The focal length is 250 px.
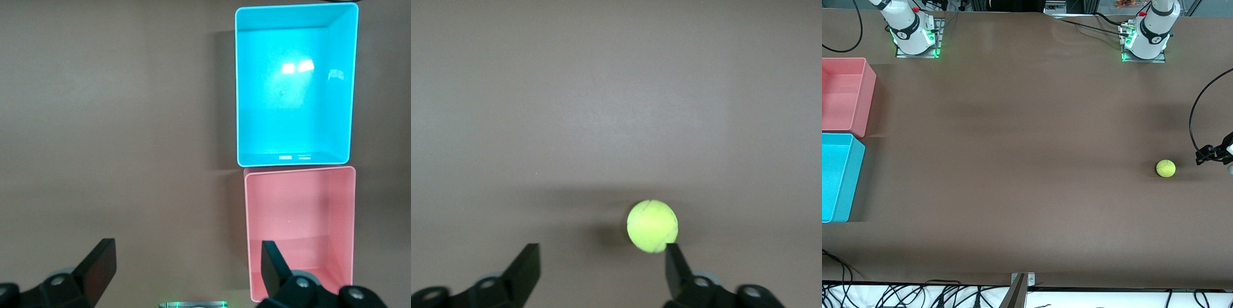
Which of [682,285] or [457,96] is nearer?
[682,285]

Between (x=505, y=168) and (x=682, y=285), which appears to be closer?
(x=682, y=285)

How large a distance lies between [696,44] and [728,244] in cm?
26.9

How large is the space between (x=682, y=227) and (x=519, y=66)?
30.0cm

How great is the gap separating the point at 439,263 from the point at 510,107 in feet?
0.76

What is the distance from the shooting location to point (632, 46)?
31.8 centimetres

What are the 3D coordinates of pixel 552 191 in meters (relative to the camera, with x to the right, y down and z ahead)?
(-0.086, 0.045, 0.328)

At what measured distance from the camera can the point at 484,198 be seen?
1.075 ft

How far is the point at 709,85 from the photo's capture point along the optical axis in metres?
0.32

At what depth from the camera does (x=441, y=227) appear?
12.98 inches

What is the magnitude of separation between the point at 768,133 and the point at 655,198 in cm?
17.0

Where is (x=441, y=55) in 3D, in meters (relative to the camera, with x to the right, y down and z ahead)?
(-0.227, -0.130, 0.317)

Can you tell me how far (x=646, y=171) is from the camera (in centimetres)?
32.9

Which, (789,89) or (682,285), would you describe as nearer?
(682,285)

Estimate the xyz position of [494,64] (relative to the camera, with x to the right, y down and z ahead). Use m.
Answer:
(-0.159, -0.119, 0.318)

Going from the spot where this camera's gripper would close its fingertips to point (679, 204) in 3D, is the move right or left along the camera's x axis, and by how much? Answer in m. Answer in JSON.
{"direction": "right", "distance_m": 0.091}

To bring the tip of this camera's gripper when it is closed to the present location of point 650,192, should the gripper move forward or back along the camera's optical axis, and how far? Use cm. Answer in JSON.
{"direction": "forward", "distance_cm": 16.6}

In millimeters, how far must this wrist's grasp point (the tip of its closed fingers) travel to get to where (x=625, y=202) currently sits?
167

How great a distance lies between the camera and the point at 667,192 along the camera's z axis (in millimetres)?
331

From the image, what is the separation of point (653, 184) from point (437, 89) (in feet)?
1.01

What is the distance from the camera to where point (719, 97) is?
322 mm

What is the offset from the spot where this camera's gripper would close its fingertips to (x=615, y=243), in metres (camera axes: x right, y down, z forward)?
(0.006, 0.055, 0.169)

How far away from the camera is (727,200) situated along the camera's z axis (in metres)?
0.33

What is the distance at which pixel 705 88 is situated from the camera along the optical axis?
1.055 ft

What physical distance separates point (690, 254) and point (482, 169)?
300 millimetres
